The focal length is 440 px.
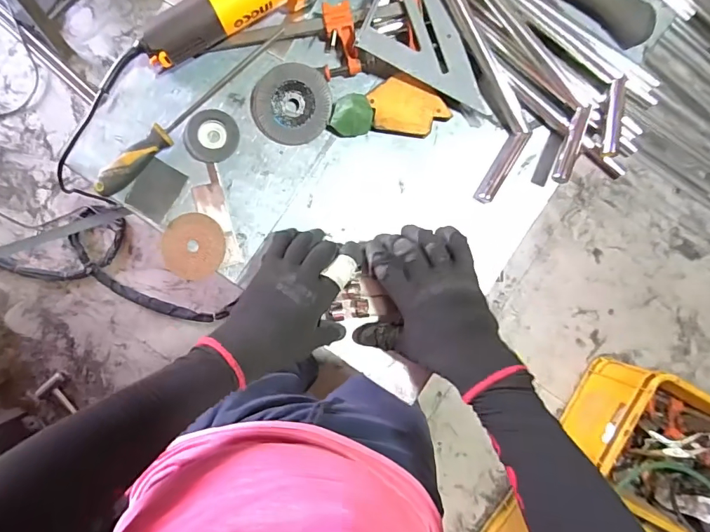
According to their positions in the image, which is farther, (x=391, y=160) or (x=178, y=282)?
(x=178, y=282)

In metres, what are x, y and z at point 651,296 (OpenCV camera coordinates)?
(0.965, 0.098, 1.597)

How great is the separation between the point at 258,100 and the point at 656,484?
1.64m

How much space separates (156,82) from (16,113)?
1251mm

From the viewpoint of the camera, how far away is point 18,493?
29.0cm

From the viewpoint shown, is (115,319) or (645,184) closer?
(115,319)

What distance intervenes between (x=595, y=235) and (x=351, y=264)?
132.5 centimetres

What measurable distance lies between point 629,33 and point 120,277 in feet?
4.67

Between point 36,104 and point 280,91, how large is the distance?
1.34 meters

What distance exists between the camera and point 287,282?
1.500 feet

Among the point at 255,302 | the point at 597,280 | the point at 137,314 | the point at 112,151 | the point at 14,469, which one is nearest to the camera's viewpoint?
the point at 14,469

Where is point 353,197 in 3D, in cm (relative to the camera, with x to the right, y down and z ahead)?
(-0.7, -8.9, 56.0)

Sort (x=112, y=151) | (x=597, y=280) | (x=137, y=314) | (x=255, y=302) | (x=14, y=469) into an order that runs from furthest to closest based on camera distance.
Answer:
1. (x=597, y=280)
2. (x=137, y=314)
3. (x=112, y=151)
4. (x=255, y=302)
5. (x=14, y=469)

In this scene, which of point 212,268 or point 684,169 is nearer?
point 212,268

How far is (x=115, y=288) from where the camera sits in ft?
4.44

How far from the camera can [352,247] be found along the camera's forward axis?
523 millimetres

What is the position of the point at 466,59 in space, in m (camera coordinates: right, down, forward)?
(0.130, -0.253, 0.550)

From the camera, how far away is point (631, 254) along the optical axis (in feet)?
5.17

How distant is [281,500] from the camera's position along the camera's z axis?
0.32m

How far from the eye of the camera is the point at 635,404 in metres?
1.30

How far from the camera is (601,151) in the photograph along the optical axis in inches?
22.12

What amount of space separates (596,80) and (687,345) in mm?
1392

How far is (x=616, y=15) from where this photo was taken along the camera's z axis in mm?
570
